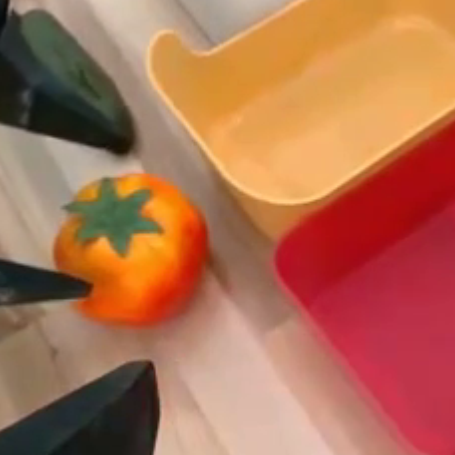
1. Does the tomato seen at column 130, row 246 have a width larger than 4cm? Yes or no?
Yes.
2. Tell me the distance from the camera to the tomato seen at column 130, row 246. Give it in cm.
31.4cm.
